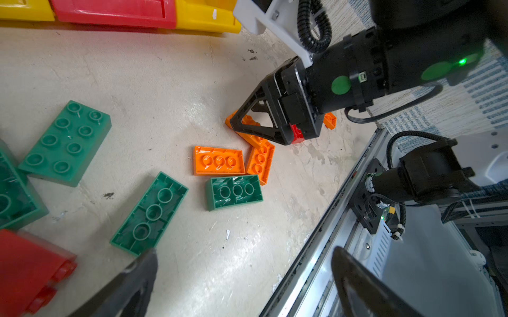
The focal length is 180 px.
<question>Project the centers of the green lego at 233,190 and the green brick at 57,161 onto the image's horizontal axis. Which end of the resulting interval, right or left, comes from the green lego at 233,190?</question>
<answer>right</answer>
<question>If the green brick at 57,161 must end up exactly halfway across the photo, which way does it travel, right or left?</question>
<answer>right</answer>
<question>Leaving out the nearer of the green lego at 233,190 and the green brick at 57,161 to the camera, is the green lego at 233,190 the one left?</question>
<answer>yes</answer>
